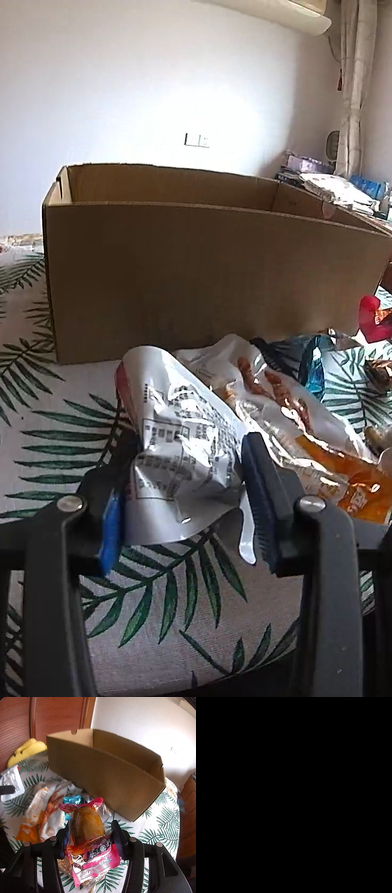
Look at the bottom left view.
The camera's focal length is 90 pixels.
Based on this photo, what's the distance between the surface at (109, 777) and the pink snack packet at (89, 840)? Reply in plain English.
Approximately 11.6 centimeters.

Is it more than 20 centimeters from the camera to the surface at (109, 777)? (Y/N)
N

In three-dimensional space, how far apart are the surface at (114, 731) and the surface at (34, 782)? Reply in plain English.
Estimated: 203.4 centimeters.

